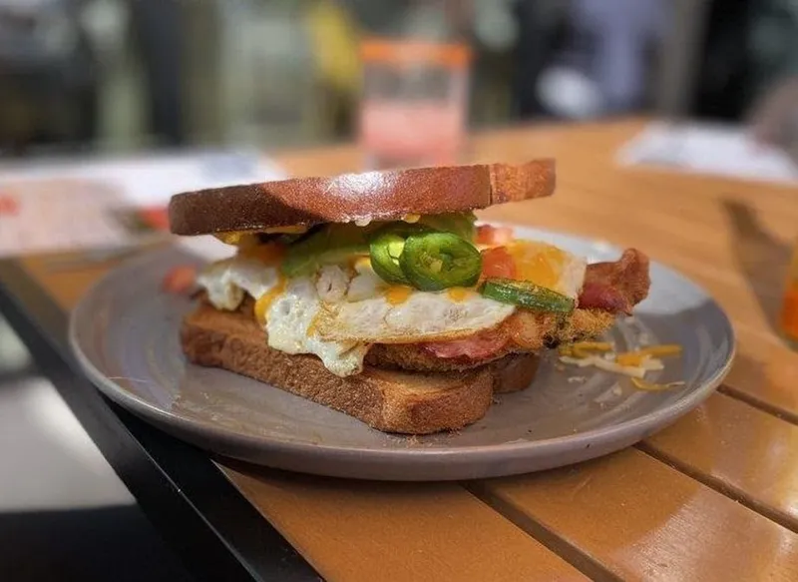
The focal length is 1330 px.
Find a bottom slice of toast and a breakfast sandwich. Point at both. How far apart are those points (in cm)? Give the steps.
Bottom slice of toast: at (360, 389), depth ≈ 51.1 cm
Breakfast sandwich: at (392, 291), depth ≈ 52.0 cm
Offset across the image ≈ 3.9 cm
Depth offset = 52.0 - 51.1 = 0.9 cm
Distance = √(offset across the image² + depth offset²) = √(3.9² + 0.9²) = 4.0 cm
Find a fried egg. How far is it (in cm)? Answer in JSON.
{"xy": [371, 304], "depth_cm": 52.1}
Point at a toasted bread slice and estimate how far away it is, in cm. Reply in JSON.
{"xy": [357, 196], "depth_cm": 51.2}
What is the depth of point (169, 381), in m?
0.543
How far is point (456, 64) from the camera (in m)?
1.009
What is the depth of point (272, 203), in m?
0.518
